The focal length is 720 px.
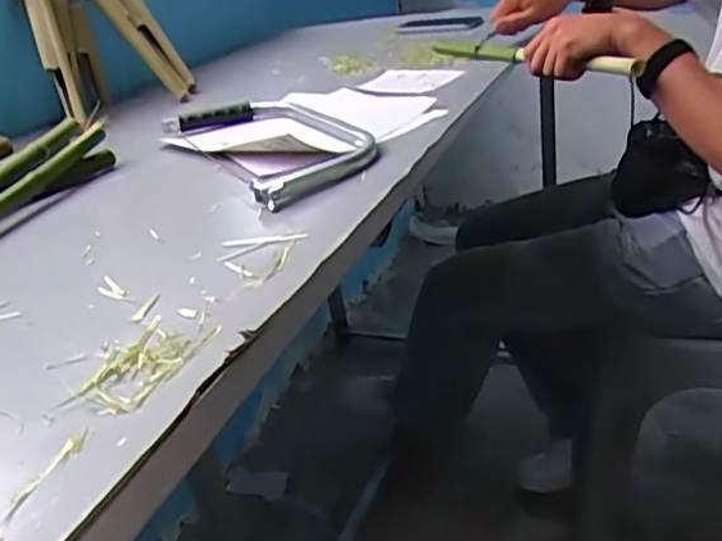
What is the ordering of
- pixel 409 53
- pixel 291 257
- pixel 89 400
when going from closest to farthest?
pixel 89 400, pixel 291 257, pixel 409 53

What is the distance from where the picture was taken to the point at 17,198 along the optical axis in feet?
2.377

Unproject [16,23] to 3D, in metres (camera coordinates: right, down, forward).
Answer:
(-0.478, -0.343, 1.008)

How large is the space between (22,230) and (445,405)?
36.86 inches

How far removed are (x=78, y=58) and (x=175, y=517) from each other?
0.860 metres

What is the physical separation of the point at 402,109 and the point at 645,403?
562mm

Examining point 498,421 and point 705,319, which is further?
point 498,421

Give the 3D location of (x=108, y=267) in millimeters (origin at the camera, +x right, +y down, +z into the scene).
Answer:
(-200, -3, 576)

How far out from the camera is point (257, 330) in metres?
0.423

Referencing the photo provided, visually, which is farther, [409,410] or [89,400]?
[409,410]

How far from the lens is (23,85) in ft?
3.280

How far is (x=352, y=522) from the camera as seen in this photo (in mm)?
1312

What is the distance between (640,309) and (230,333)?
2.331 feet

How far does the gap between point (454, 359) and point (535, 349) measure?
145 millimetres

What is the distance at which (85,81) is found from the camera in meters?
1.136

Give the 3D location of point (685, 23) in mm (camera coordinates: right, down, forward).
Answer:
(510, -388, 1119)

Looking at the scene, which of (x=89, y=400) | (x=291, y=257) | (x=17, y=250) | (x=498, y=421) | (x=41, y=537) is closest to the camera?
(x=41, y=537)

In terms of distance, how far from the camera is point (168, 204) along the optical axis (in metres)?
0.686

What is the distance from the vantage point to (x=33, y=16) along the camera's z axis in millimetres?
1014

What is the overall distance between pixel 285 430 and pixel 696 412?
0.833 meters

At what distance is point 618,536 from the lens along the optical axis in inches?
47.10

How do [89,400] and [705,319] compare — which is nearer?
[89,400]

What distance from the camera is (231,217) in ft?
2.068
